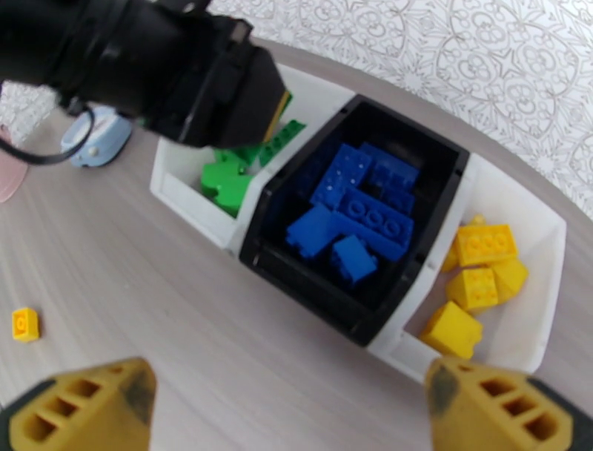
* **pixel [322, 430] z-depth:** 20 cm
* **pixel [52, 291] z-depth:** 26 cm
* **pixel [304, 84] z-depth:** 29 cm
* **pixel [190, 17] z-depth:** 11 cm
* **pixel [375, 379] z-depth:** 22 cm
* **pixel [328, 241] z-depth:** 24 cm
* **Euclidean pixel [107, 176]–pixel [304, 84]:** 26 cm
* **pixel [107, 176] depth estimate:** 33 cm
